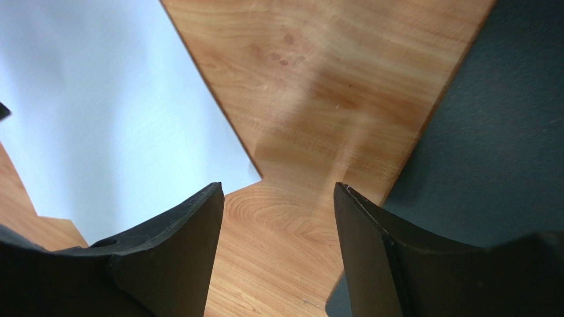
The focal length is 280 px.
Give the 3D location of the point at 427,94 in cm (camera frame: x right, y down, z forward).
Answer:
(6.7, -2.8, 12.7)

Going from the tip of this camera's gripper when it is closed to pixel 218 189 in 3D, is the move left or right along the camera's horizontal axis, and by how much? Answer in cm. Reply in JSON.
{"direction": "left", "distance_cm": 2.9}

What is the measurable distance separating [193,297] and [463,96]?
13.6 cm

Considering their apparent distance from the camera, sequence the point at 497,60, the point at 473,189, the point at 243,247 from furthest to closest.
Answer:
the point at 243,247 > the point at 473,189 > the point at 497,60

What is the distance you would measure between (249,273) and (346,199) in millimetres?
125

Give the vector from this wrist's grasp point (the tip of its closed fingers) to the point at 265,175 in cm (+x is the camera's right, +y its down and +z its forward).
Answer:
(-0.7, -0.7, 2.4)

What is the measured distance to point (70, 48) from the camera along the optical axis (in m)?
0.19

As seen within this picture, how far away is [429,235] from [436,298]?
0.090 feet

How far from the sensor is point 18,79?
0.22m

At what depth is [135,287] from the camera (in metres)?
0.06

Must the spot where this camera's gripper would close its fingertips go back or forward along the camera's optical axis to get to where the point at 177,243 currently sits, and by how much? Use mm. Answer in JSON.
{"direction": "back", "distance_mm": 64}

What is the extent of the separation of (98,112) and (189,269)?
163 millimetres

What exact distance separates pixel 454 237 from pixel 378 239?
0.09 m

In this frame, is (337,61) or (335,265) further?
(335,265)

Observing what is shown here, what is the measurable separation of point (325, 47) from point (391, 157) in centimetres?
6.3

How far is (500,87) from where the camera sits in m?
0.12

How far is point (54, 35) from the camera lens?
0.630 ft

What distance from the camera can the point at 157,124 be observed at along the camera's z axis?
0.619 feet

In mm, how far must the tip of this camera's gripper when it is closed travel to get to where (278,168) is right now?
22

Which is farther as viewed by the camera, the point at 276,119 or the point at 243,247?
the point at 243,247

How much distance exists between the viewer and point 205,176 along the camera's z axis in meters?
0.19

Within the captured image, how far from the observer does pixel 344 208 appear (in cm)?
12.2

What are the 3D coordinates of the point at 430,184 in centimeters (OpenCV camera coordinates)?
(7.6, 1.3, 14.1)

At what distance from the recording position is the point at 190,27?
0.15 metres

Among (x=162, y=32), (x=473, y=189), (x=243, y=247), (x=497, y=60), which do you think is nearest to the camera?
(x=497, y=60)

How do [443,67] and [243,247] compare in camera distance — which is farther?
[243,247]

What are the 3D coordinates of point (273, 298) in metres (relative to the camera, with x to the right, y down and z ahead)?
(-0.003, 0.106, 0.212)
